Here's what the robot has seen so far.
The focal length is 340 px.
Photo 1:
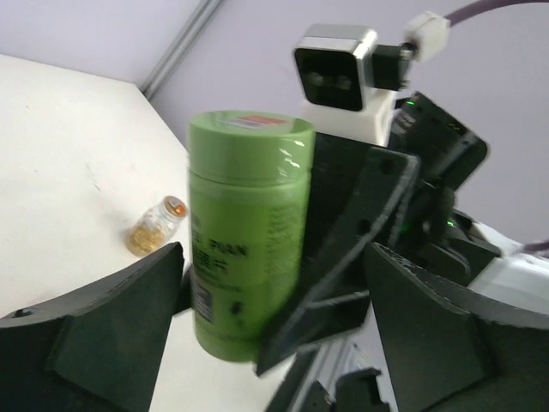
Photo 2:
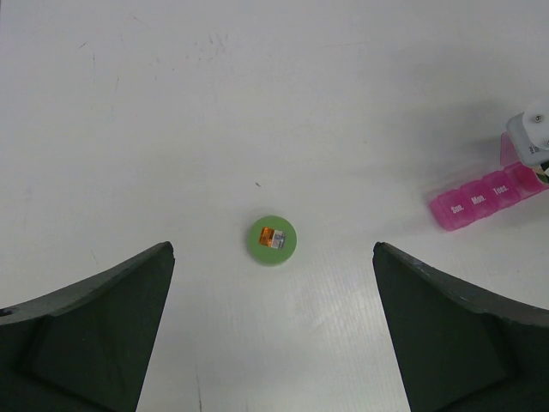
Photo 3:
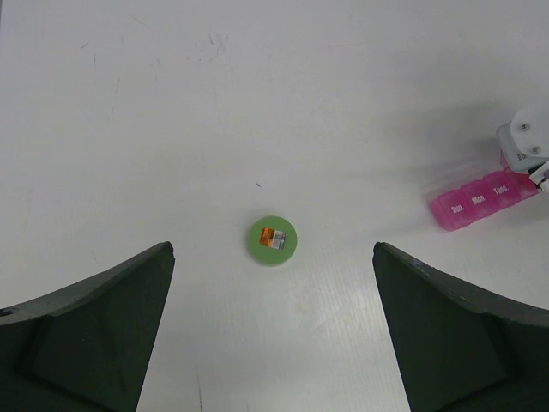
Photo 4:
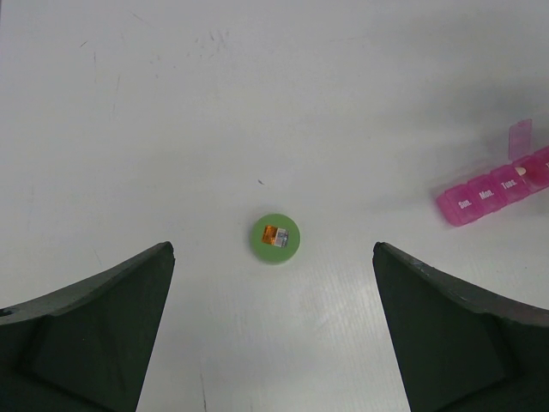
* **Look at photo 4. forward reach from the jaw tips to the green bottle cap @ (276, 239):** 104 mm.
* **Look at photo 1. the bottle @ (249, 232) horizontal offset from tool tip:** Left 8 mm.
